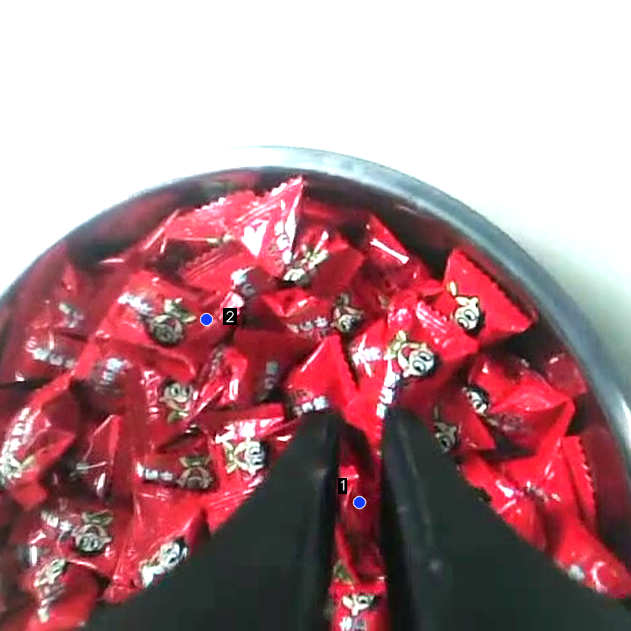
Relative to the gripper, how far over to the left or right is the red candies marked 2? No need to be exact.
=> Approximately 5 cm to the left.
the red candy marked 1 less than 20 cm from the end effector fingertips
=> yes
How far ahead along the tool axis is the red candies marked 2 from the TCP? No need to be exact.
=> Still 9 cm.
